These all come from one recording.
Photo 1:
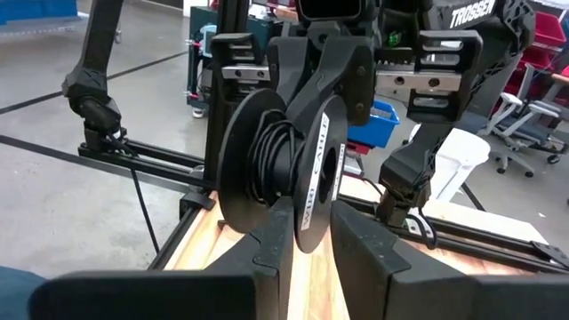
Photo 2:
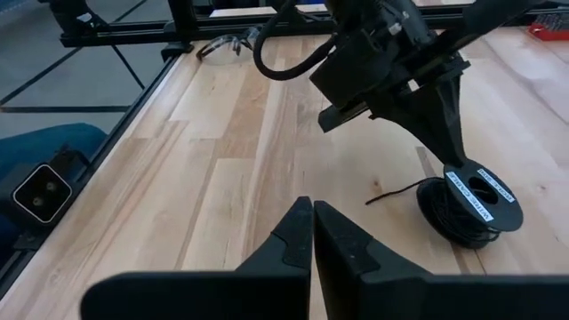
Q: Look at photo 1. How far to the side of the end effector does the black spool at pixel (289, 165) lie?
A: 9 millimeters to the left.
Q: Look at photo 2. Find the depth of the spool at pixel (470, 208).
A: Roughly 207 millimeters.
